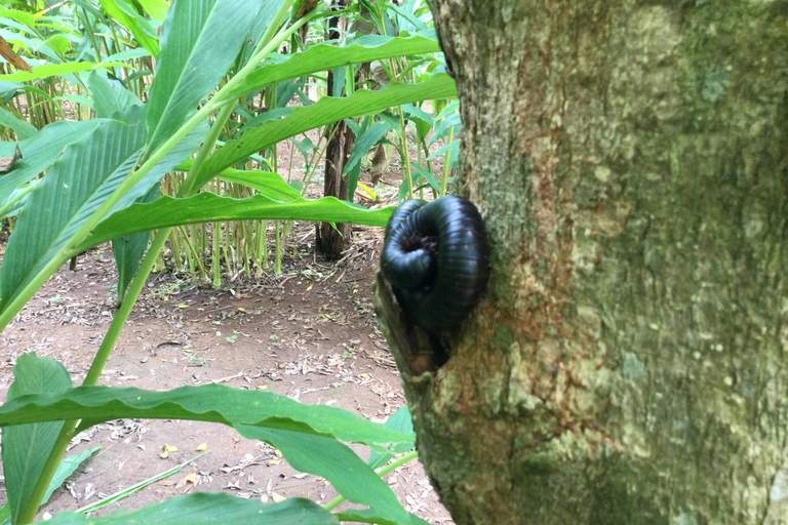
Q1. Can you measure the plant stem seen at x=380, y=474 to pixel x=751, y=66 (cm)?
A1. 34.7 centimetres

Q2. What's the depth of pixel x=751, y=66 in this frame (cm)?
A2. 24.0 centimetres

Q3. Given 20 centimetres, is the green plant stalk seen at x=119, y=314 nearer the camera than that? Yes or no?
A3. No

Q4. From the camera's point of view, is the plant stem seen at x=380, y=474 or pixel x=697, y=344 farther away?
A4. The plant stem seen at x=380, y=474

